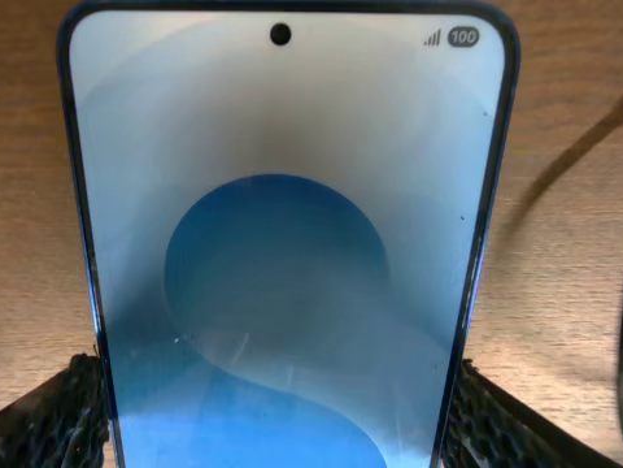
Expressed in the hand's own frame, the displacement to the phone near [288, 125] is 0.2cm to the right, 5.7cm up and 0.3cm forward.
